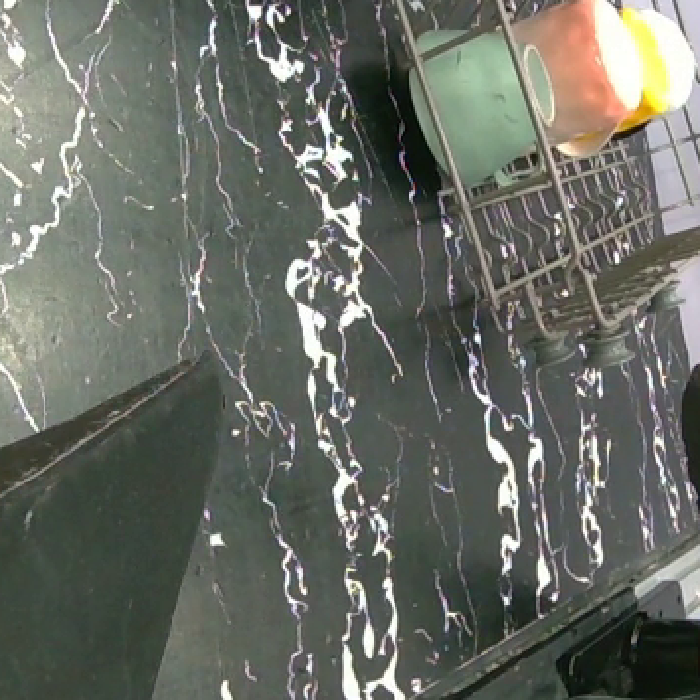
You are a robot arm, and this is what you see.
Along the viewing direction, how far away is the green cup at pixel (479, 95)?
42.6 cm.

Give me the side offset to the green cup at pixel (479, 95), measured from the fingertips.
1.1 cm to the right.

